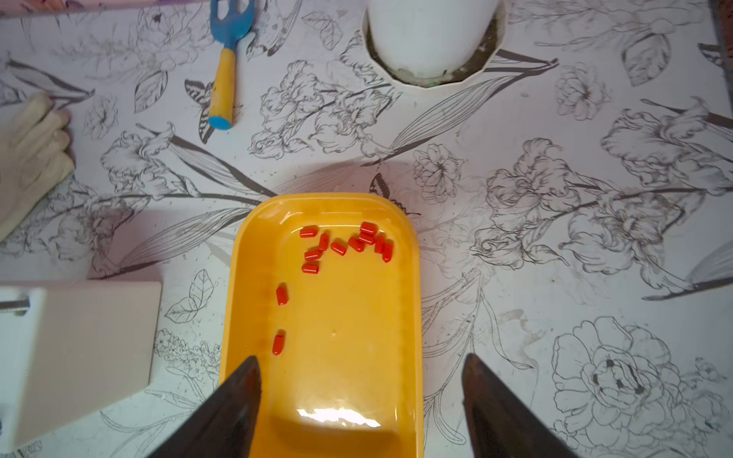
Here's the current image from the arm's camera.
Next target the yellow handle: what gripper-frame move gets the fingertips there?
left by 16.9 cm, then up by 7.8 cm, then forward by 28.1 cm
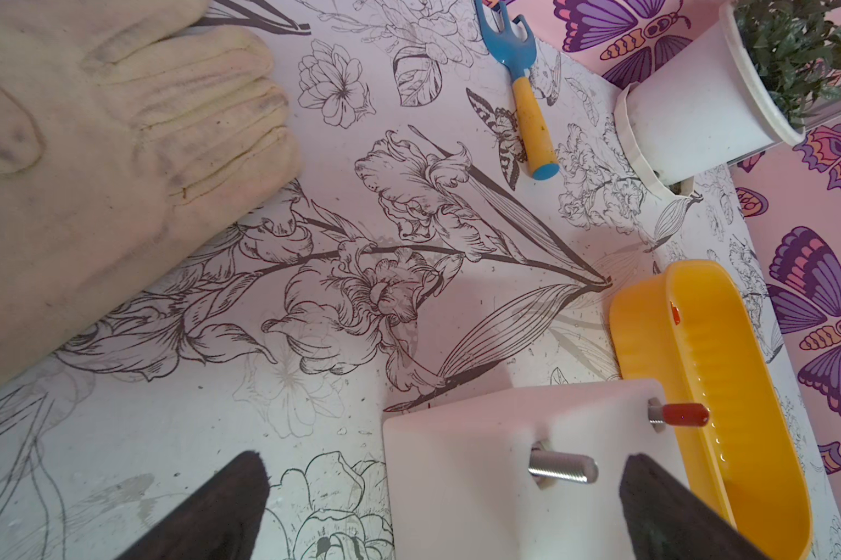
Next target the yellow handle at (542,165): what gripper-frame move gets the fingertips there?
right by 8.8 cm, then up by 1.3 cm, then forward by 27.7 cm
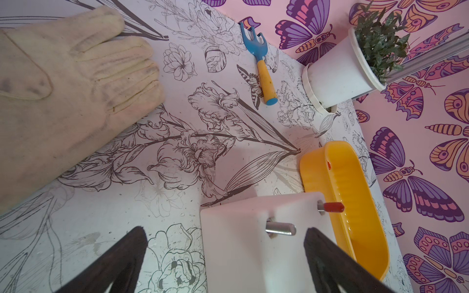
Next target the yellow handle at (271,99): what gripper-frame move gets the fingertips there?
right by 9.3 cm, then up by 1.2 cm, then forward by 28.0 cm
